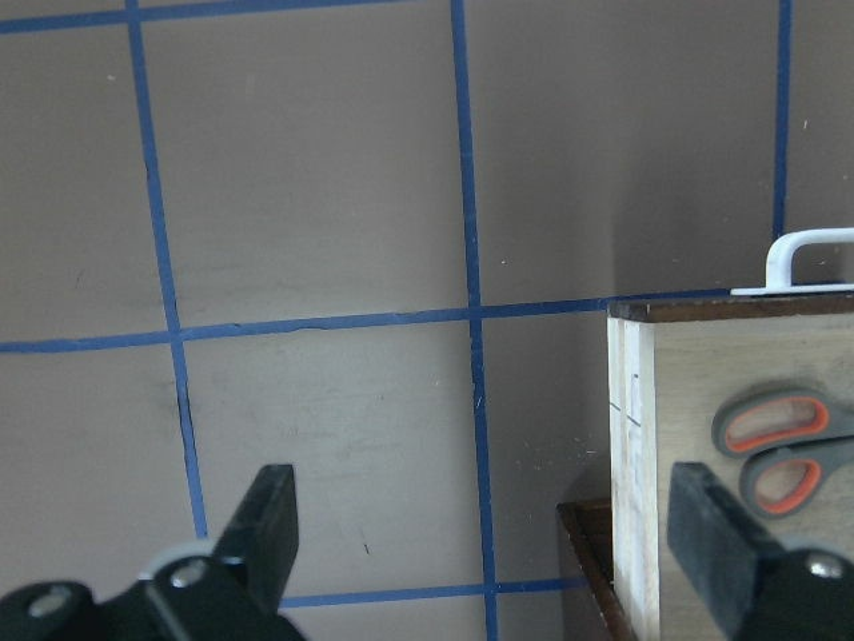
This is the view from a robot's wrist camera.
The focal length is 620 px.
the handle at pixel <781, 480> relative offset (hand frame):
20.0 centimetres right / 10.9 centimetres down / 22.0 centimetres forward
